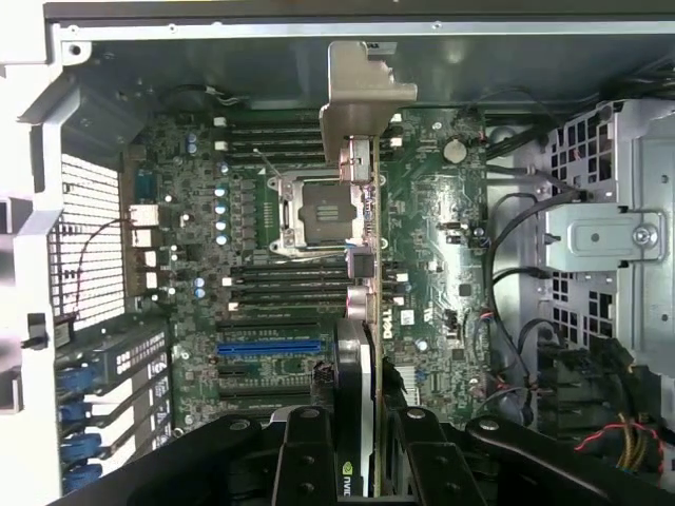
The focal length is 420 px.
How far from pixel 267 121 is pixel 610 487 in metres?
0.342

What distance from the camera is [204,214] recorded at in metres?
0.362

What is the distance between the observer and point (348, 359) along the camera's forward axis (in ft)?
0.438

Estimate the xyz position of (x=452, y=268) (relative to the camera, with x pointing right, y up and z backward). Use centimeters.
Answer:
(10.4, -0.9, -37.1)

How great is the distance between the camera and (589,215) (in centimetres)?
29.1

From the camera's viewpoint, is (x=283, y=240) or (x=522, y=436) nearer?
(x=522, y=436)

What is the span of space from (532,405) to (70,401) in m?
0.342

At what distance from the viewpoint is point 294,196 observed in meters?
0.358

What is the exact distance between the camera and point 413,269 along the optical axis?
0.369 metres

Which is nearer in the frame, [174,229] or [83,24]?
[83,24]

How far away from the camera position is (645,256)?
0.964ft

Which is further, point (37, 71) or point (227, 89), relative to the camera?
point (227, 89)

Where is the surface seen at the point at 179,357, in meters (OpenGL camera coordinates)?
(-0.139, -0.089, -0.366)

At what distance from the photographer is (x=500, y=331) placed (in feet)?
1.187

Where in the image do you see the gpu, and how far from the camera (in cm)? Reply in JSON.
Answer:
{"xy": [359, 359], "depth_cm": 13.3}

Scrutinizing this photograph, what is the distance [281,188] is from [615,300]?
0.898 ft

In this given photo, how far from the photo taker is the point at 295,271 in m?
0.364

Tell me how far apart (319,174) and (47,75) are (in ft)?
0.663
